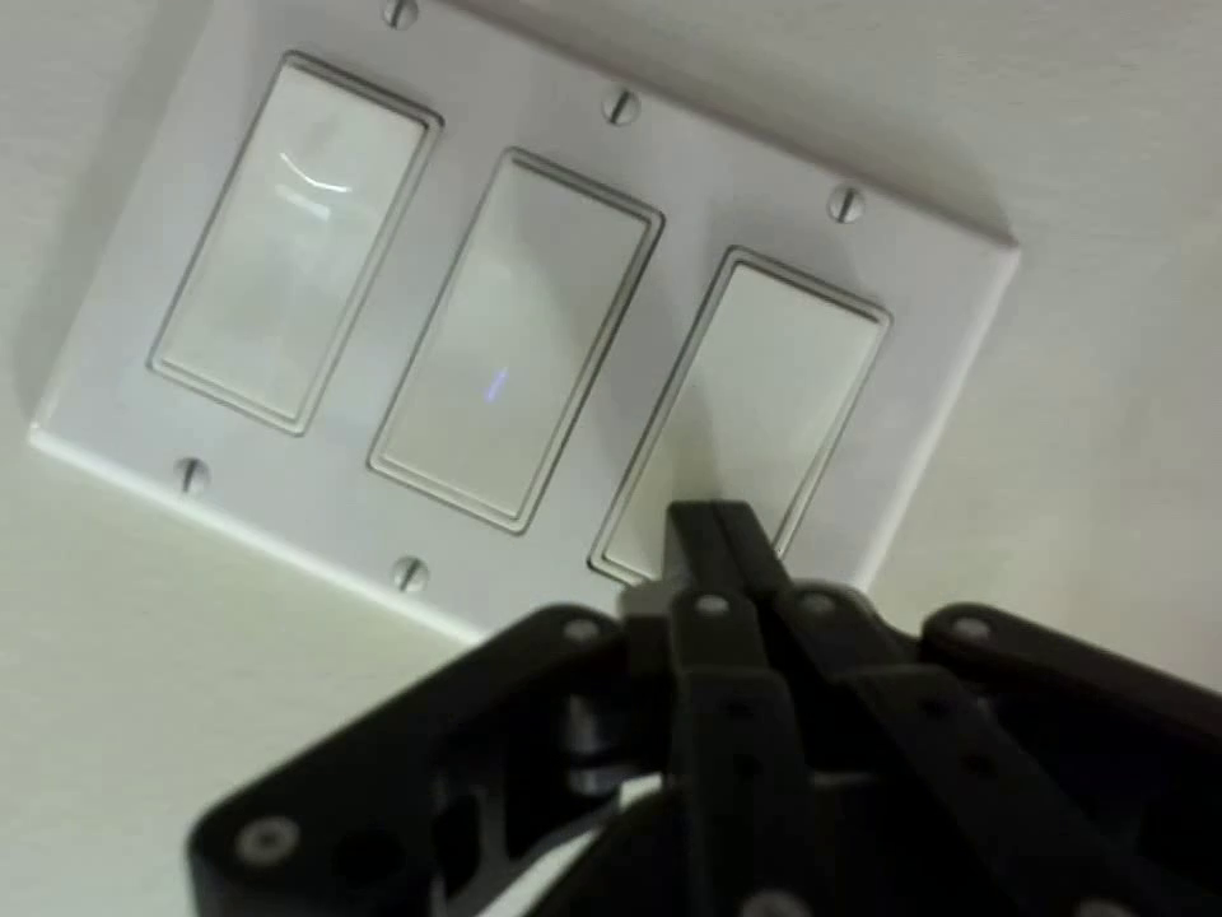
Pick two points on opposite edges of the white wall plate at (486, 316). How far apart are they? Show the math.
True span ≈ 16.3 cm
Edges: (137, 181), (902, 510)
Span in pixels = sqrt((902 - 137)^2 + (510 - 181)^2) = 833 px
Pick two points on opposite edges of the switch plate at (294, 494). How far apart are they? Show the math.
True span ≈ 11.3 cm
Edges: (406, 610), (637, 81)
Span in pixels = sqrt((637 - 406)^2 + (610 - 81)^2) = 577 px
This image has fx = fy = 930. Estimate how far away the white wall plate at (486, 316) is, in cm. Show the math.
Depth = focal length * true span / span in pixels = 930 * 16.3 / 833 = 18.2 cm
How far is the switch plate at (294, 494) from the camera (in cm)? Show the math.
Depth = focal length * true span / span in pixels = 930 * 11.3 / 577 = 18.2 cm
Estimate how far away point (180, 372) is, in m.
0.184
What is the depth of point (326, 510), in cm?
18.5
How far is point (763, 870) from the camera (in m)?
0.073
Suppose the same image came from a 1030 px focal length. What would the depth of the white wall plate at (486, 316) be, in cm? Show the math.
Depth = focal length * true span / span in pixels = 1030 * 16.3 / 833 = 20.2 cm
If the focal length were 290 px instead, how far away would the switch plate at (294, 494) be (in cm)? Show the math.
Depth = focal length * true span / span in pixels = 290 * 11.3 / 577 = 5.7 cm
